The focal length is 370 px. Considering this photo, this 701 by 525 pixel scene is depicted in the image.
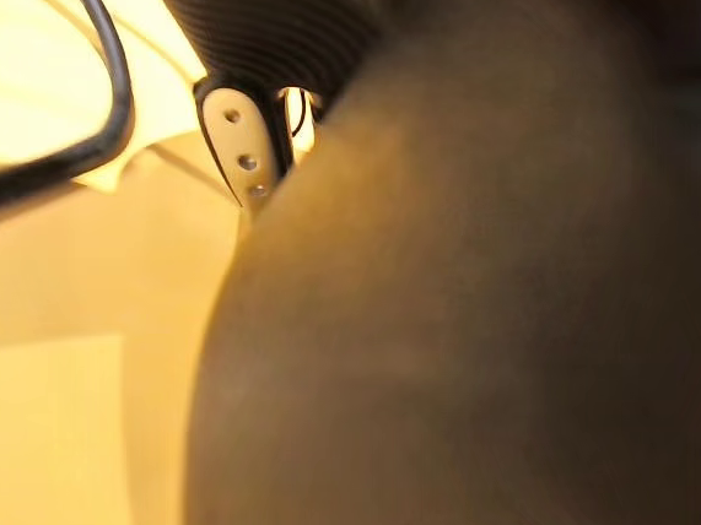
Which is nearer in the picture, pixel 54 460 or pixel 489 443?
pixel 489 443

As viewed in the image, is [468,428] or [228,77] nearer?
[468,428]

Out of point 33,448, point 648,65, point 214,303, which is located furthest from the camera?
point 214,303

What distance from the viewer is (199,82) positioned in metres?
0.08

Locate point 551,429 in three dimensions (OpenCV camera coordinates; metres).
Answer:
(0.024, 0.020, 0.043)

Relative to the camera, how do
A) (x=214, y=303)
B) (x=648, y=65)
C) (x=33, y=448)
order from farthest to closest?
1. (x=214, y=303)
2. (x=33, y=448)
3. (x=648, y=65)

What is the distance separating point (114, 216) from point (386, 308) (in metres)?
0.08

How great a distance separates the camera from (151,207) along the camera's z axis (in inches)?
4.17

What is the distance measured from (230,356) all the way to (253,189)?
0.05 meters

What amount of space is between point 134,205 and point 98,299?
2.8 cm

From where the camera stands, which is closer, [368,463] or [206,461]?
[368,463]

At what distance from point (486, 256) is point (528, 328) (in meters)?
0.01

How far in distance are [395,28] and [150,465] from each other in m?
0.09

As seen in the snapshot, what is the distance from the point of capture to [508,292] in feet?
0.16

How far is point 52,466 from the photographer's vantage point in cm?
6.8

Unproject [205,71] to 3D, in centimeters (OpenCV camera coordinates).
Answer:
(-3.0, -4.0, 7.9)

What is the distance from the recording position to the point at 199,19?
66 millimetres

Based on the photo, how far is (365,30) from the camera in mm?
60

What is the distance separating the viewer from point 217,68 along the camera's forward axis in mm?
76

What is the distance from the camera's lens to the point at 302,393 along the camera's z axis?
0.06 meters

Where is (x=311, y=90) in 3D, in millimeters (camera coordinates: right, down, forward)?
(-8, -36, 79)

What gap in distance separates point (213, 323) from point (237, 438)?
2.7cm

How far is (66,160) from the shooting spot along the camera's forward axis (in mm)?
94
